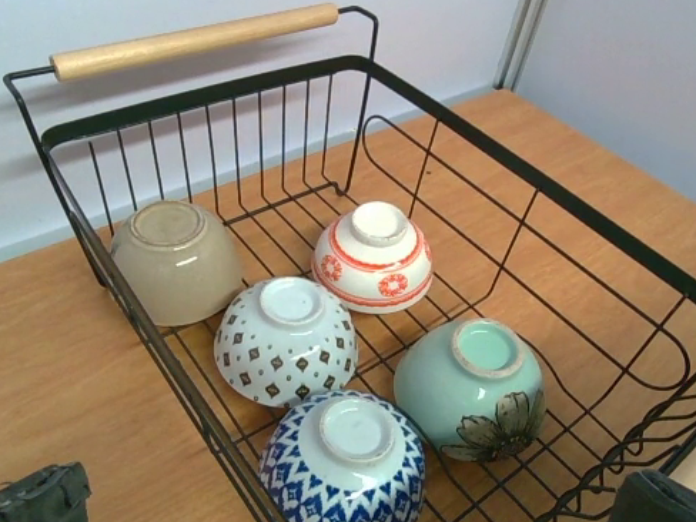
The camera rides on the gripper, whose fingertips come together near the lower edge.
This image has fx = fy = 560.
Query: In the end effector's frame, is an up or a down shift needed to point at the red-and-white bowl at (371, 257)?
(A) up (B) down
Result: (B) down
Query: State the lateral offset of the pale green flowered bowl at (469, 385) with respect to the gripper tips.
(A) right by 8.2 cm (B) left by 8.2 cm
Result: (A) right by 8.2 cm
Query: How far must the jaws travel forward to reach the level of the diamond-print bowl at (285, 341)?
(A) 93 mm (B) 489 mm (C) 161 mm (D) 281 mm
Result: (D) 281 mm
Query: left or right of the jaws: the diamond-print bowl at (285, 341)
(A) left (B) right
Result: (A) left
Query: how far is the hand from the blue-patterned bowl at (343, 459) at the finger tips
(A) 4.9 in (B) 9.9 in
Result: (B) 9.9 in
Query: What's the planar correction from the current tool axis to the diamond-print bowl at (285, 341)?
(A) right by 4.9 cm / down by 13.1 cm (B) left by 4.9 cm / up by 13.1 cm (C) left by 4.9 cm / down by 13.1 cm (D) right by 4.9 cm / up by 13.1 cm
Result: (C) left by 4.9 cm / down by 13.1 cm
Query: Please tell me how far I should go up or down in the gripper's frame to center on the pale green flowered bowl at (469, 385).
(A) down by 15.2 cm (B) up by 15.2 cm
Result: (A) down by 15.2 cm
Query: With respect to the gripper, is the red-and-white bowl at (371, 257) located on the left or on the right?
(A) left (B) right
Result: (B) right
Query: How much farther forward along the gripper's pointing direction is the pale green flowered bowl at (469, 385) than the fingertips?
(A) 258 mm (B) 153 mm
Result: (A) 258 mm
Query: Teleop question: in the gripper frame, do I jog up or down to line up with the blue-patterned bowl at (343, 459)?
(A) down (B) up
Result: (A) down
